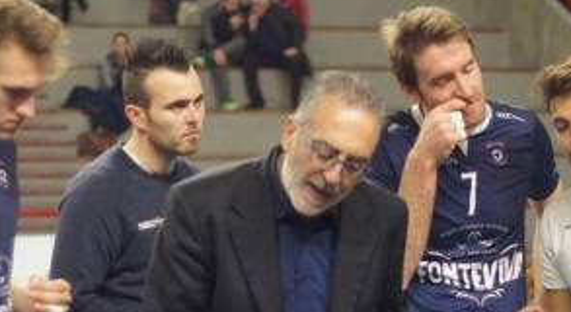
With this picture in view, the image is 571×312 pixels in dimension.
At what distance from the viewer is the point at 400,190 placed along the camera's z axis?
19.4 feet

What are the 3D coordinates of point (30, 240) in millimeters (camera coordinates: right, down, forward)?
(-1800, 598, 13421)

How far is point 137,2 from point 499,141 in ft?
55.5

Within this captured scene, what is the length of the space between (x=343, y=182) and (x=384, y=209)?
0.34 metres

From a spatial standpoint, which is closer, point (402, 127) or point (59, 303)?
point (59, 303)

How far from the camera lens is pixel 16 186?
5305 millimetres

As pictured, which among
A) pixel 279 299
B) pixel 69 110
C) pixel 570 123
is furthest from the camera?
pixel 69 110

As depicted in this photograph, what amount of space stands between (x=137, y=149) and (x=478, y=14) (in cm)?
1828

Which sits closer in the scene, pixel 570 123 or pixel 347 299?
pixel 347 299

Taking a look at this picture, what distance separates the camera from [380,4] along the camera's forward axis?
2380cm

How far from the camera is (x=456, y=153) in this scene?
6074 mm

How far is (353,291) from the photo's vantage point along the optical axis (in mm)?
4776

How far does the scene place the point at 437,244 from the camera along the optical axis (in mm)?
6056

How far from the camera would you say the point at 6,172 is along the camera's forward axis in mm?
5209

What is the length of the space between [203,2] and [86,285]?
17263mm

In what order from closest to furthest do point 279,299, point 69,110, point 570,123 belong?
point 279,299 < point 570,123 < point 69,110

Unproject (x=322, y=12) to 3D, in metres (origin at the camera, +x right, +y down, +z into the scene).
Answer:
(0.46, -1.77, 23.56)

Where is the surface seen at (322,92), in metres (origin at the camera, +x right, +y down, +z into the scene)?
(0.09, -0.15, 4.63)

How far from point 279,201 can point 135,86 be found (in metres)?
1.36

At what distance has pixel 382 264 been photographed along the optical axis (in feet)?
15.9

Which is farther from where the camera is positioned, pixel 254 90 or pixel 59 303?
pixel 254 90

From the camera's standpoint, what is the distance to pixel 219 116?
68.8ft

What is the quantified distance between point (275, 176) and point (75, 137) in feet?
52.1
